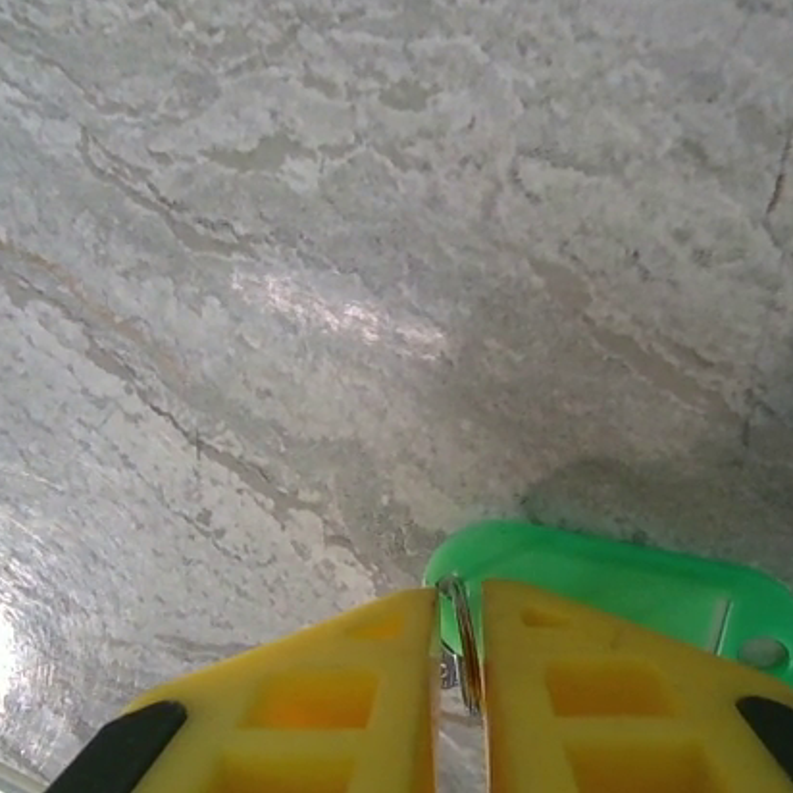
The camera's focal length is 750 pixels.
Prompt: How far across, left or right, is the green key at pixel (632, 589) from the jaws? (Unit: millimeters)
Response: 20 millimeters right

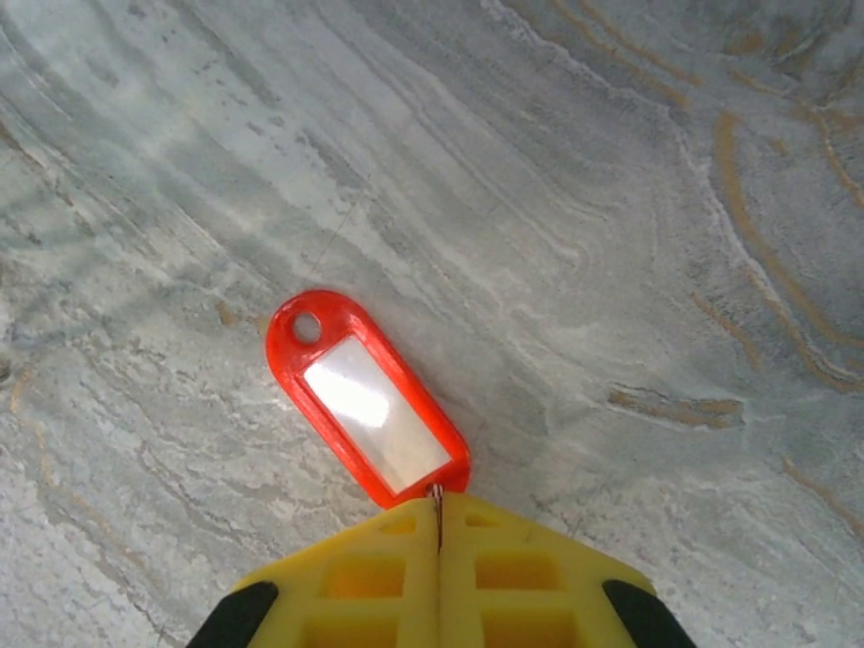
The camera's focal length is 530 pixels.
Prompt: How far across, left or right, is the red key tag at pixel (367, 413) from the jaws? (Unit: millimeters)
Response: 14 millimeters left

